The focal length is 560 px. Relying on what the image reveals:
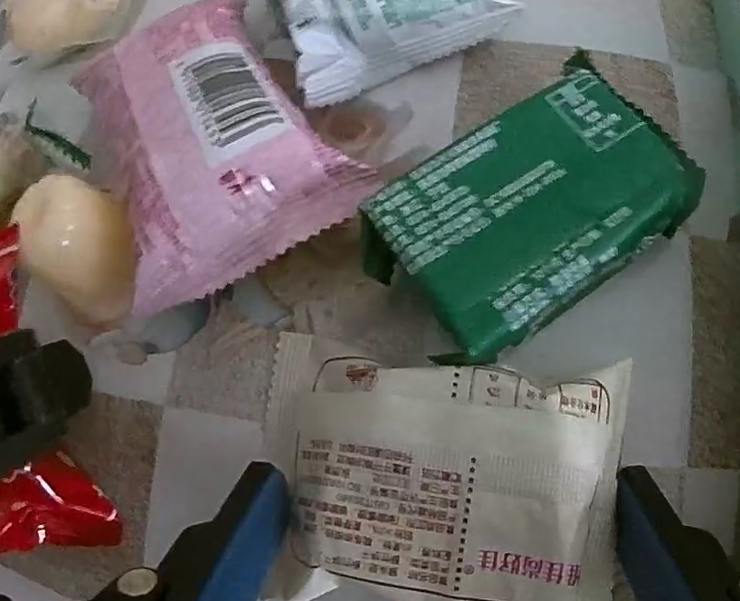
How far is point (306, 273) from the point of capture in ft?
0.475

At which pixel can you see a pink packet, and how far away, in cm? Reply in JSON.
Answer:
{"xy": [213, 157], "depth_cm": 12.1}

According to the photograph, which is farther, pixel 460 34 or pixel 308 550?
pixel 460 34

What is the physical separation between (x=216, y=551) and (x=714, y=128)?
0.168 meters

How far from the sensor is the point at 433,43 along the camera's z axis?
0.492 ft

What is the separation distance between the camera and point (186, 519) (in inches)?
5.12

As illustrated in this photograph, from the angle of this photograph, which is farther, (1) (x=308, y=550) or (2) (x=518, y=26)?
(2) (x=518, y=26)

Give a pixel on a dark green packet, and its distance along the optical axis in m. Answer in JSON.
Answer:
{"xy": [530, 221], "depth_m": 0.112}

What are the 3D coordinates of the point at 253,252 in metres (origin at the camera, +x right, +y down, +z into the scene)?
(-0.027, -0.011, 0.128)

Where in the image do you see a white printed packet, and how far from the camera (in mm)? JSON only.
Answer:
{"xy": [448, 492], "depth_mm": 101}

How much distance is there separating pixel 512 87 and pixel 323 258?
0.075m

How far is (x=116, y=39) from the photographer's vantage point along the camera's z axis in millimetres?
195

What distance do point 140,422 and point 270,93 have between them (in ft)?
0.301

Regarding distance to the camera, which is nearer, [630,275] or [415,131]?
[630,275]

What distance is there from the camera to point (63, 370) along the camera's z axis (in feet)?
0.431

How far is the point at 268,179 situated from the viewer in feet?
0.402

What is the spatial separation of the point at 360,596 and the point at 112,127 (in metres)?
0.135

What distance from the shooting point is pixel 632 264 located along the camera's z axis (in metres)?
0.130

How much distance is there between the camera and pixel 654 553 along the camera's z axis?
0.078m

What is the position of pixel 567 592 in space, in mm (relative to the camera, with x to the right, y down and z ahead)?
(36, 55, 90)
